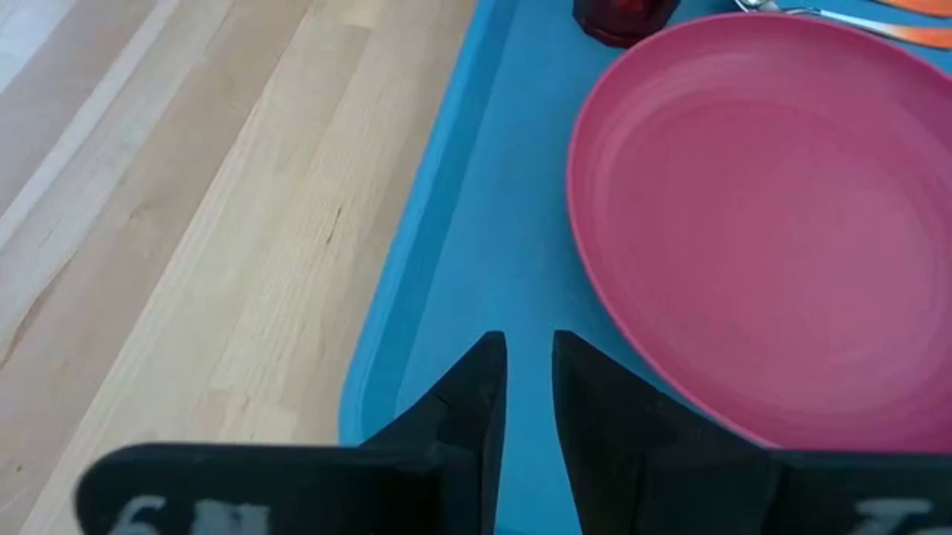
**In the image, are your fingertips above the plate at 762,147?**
no

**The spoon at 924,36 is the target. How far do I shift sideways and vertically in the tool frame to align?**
305 mm to the right, then 97 mm up

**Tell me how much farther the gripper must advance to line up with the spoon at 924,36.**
282 mm

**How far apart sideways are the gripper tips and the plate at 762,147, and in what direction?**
160 mm to the right

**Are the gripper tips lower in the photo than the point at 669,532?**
no

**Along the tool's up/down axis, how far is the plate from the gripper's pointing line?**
27 mm up

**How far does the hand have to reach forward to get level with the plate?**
203 mm

